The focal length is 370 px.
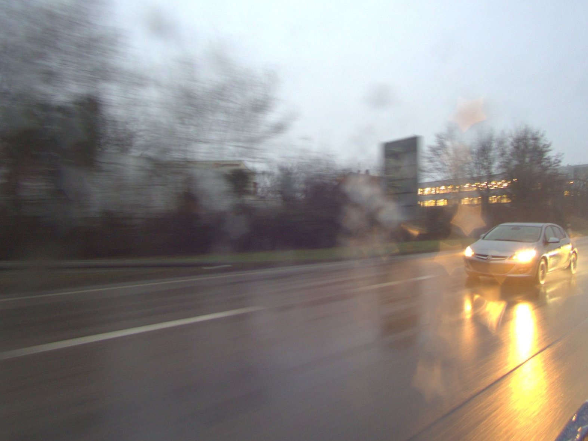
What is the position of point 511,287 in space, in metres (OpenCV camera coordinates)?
(5.02, 1.50, 8.49)

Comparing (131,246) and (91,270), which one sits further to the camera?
(131,246)

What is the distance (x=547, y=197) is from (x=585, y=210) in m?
29.7

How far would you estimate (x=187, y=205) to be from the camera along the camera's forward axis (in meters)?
14.1

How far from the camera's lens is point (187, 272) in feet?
32.1

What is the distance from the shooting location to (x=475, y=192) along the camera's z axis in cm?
3581

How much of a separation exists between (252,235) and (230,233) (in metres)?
1.29

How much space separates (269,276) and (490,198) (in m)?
35.2

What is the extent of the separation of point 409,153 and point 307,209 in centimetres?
624

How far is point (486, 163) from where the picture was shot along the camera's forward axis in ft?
137

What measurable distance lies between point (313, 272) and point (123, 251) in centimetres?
709

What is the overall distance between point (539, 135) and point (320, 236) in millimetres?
32912

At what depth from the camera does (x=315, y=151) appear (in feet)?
72.2

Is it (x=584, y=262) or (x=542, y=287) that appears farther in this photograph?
(x=584, y=262)

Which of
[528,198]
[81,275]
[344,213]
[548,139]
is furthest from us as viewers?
[548,139]

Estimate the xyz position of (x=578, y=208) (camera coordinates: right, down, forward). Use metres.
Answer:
(48.23, -1.91, 62.04)

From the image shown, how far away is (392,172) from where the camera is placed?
66.9ft

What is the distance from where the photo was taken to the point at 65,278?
8.40m

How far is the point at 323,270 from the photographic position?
34.7 feet

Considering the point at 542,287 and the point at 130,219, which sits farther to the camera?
the point at 130,219

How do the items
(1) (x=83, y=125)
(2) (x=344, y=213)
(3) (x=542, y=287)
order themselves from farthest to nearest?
(2) (x=344, y=213) > (1) (x=83, y=125) > (3) (x=542, y=287)

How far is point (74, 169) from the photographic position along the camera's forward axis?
503 inches

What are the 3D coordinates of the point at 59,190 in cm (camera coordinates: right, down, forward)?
(-828, -103, 1324)
